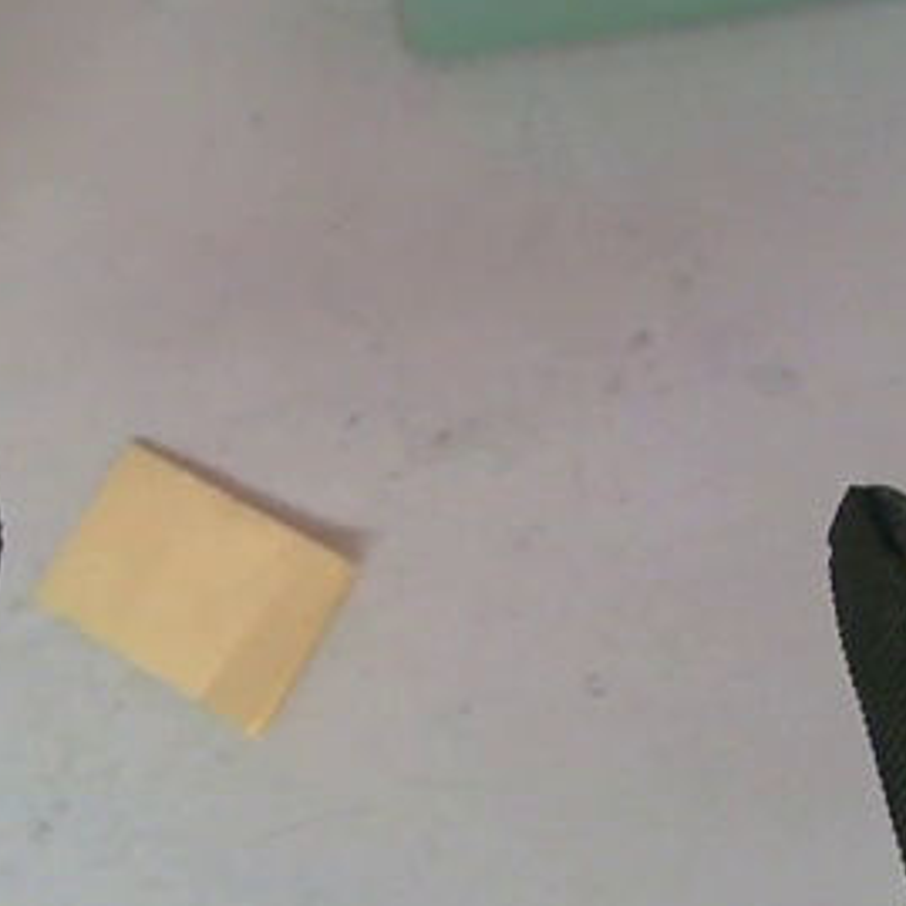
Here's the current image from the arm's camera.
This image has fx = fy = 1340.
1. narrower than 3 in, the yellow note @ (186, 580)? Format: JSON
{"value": true}
